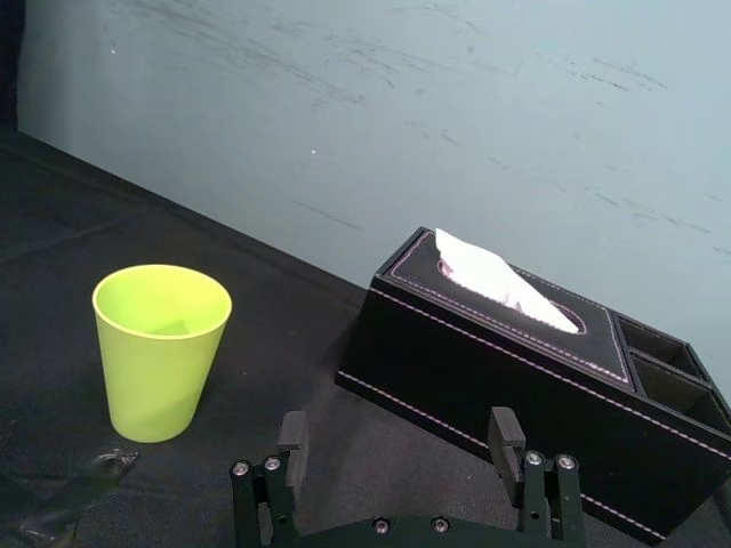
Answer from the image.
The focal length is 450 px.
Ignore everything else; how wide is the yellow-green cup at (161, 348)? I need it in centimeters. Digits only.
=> 5.6
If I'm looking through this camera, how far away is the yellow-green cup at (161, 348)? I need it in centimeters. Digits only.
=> 20.4
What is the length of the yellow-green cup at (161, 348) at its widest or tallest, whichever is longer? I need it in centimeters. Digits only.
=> 9.6
